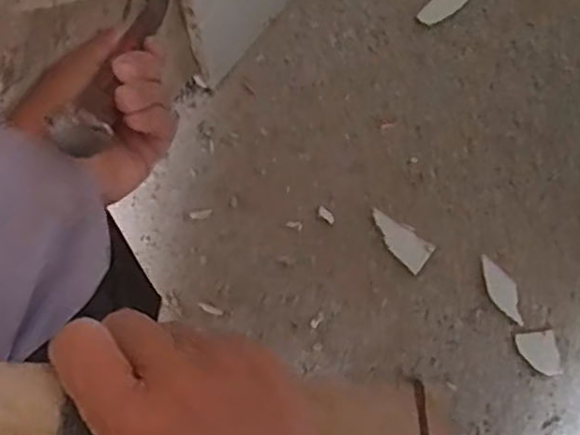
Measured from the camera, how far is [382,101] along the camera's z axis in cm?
67.1

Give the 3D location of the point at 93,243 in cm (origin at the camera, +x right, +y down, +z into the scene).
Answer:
(-10.8, 1.4, 35.4)

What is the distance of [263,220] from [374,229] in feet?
0.364

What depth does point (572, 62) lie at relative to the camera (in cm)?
68.7

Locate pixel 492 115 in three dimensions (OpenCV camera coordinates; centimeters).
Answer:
(21.1, -10.6, 67.3)

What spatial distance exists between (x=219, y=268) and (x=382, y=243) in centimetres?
16.3

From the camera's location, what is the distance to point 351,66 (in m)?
0.680

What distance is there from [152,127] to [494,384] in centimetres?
42.7

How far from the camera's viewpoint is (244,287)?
0.637m

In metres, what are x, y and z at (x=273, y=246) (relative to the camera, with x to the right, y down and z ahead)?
(-0.017, 0.029, 0.645)

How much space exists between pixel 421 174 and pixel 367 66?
0.425 feet

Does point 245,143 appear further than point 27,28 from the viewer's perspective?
Yes

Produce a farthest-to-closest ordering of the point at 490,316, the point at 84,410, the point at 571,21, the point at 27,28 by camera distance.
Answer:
1. the point at 571,21
2. the point at 490,316
3. the point at 27,28
4. the point at 84,410

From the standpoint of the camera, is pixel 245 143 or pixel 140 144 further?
pixel 245 143

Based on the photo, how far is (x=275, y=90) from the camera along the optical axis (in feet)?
2.209

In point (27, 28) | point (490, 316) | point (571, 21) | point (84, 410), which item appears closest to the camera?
point (84, 410)

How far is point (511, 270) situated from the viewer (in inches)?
25.39

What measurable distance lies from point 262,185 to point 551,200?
29.5 cm

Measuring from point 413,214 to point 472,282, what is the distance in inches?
3.49

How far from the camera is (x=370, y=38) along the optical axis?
2.252 feet

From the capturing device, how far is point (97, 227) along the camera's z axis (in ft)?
1.159

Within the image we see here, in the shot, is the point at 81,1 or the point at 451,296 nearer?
the point at 81,1

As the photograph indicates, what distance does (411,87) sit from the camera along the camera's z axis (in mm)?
676
